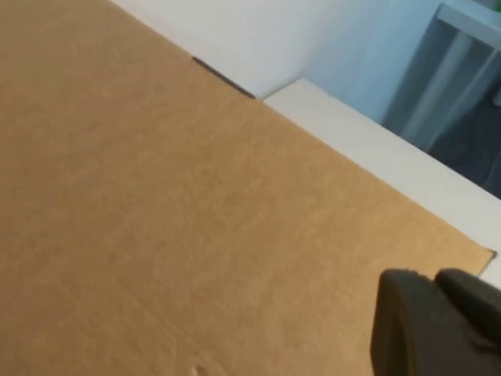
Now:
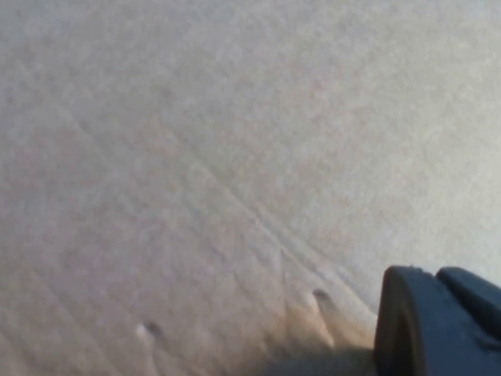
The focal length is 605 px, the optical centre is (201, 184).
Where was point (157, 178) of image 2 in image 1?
[104, 308]
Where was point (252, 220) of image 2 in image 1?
[160, 328]
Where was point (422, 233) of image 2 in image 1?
[268, 328]
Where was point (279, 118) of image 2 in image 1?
[182, 263]
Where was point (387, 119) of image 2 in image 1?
[253, 257]
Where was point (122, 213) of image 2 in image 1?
[82, 331]
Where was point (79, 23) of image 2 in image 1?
[60, 219]
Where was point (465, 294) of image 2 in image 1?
on the gripper
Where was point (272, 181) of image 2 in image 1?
[175, 303]
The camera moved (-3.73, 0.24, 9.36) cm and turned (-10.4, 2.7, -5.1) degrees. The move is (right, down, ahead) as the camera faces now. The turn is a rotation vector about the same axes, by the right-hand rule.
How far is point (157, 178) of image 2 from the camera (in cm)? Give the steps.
Match in image 1: (104, 308)
Lens distortion: small
Without the rotation = (104, 308) rotated by (10.4, -2.7, 5.1) degrees = (71, 187)
Disparity in x = 71 - 157 = -86 px
Pixels from centre = 71 - 201 = -130 px
Depth = (focal length × move right - pixels from centre × move ahead) / disparity = (605 × (-3.73) - (-130) × 9.36) / (-86) = (-2256.65 - (-1216.8)) / (-86) = -1039.85 / (-86) = 12.1 cm
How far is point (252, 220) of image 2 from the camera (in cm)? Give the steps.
Match in image 1: (160, 328)
Lens distortion: small
Without the rotation = (160, 328) rotated by (10.4, -2.7, 5.1) degrees = (125, 211)
Disparity in x = 125 - 252 = -127 px
Pixels from centre = 125 - 201 = -76 px
Depth = (focal length × move right - pixels from centre × move ahead) / disparity = (605 × (-3.73) - (-76) × 9.36) / (-127) = (-2256.65 - (-711.36)) / (-127) = -1545.29 / (-127) = 12.2 cm
